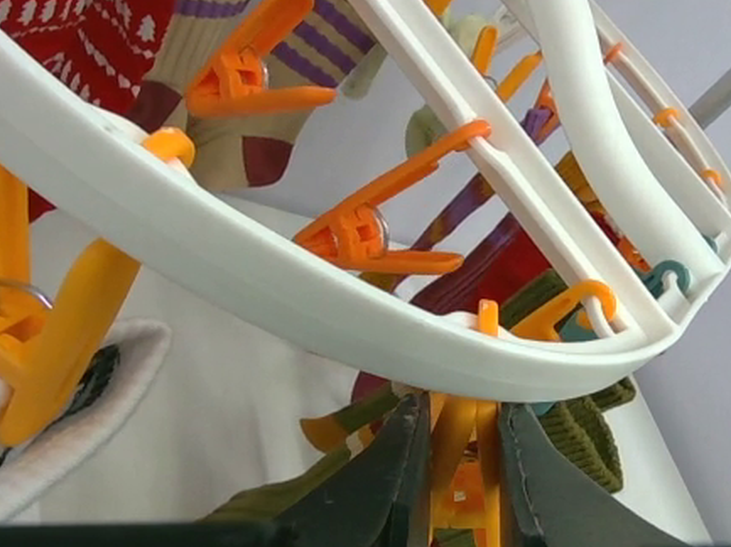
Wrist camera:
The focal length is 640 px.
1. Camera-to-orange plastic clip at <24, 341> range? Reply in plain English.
Estimated at 12.3 cm.
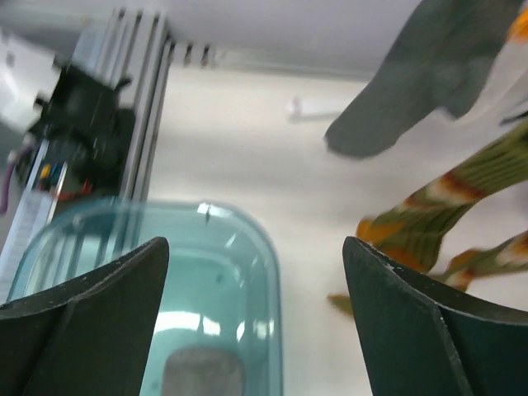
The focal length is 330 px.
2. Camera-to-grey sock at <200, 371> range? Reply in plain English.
Estimated at 34.1 cm.
